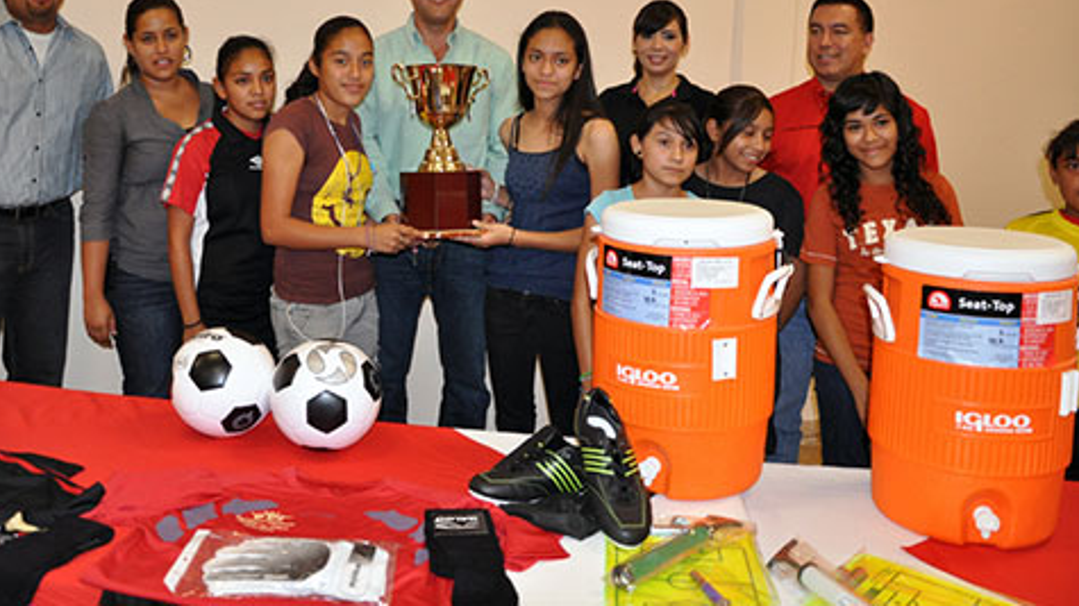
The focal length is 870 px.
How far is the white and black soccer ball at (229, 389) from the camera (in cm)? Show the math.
Edges: (222, 328), (222, 437)
Physical size across the line of sight ~ 24.5 cm
Apparent size = 437 - 328 = 109 px
Depth = focal length * physical size / apparent size = 870 * 24.5 / 109 = 195.6 cm
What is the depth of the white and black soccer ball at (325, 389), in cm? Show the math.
Edges: (270, 397), (381, 397)
Physical size across the line of sight ~ 24.2 cm
Apparent size = 381 - 270 = 111 px
Depth = focal length * physical size / apparent size = 870 * 24.2 / 111 = 189.7 cm
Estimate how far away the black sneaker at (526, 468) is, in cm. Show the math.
Edges: (468, 482), (580, 465)
Physical size across the line of sight ~ 22.5 cm
Apparent size = sqrt((580 - 468)**2 + (482 - 465)**2) = 113 px
Depth = focal length * physical size / apparent size = 870 * 22.5 / 113 = 173.2 cm
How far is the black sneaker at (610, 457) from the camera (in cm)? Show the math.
Edges: (582, 395), (636, 546)
Physical size across the line of sight ~ 29.5 cm
Apparent size = sqrt((636 - 582)**2 + (546 - 395)**2) = 160 px
Depth = focal length * physical size / apparent size = 870 * 29.5 / 160 = 160.4 cm
